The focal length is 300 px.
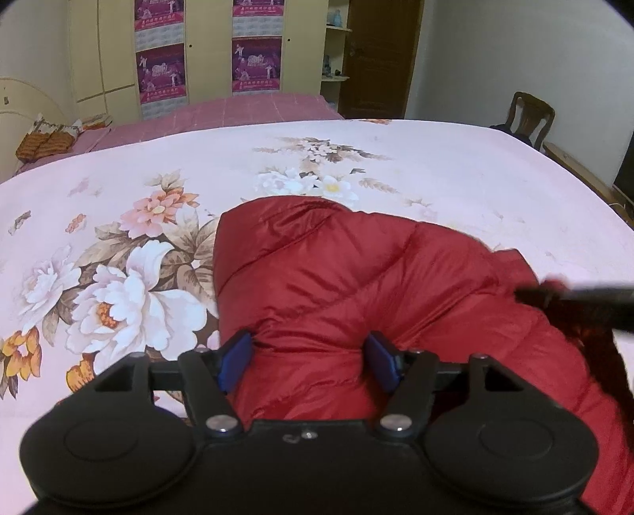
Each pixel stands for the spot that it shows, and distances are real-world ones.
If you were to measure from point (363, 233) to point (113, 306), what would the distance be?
0.200 metres

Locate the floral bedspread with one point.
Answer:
(119, 246)

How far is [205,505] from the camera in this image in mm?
38

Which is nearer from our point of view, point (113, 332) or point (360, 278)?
point (360, 278)

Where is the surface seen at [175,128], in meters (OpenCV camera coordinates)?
(-0.689, -0.711, 1.262)

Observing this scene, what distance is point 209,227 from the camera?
28.1 centimetres

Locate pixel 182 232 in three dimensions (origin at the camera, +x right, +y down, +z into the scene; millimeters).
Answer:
(-128, -37, 273)

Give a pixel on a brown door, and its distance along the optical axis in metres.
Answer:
(377, 56), 2.418 metres

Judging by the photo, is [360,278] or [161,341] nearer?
[360,278]

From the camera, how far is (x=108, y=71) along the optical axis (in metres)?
1.485

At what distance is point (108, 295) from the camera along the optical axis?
0.679 ft

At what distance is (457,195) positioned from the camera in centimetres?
37.4

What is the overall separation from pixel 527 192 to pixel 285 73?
87.73 inches

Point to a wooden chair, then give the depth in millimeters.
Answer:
(529, 117), 1551 millimeters

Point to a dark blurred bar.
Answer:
(575, 297)

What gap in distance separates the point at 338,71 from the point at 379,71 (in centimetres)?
47.2

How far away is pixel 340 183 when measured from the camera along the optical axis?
368 mm

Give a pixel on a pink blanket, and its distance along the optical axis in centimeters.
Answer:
(246, 113), 141.1 centimeters

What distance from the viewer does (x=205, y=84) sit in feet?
6.169

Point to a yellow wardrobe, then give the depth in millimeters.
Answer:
(206, 52), 1696 millimeters

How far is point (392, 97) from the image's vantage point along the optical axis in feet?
9.226

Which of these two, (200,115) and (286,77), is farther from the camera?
(286,77)

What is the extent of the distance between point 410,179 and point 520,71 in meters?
2.366
